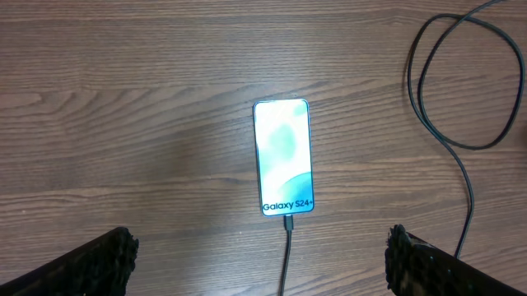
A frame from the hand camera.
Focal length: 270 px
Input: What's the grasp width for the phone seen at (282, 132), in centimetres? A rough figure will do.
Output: ~7 cm.
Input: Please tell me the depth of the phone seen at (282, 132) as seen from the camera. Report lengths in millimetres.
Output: ~367 mm.
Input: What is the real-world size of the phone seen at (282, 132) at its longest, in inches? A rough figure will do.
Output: ~6 in.
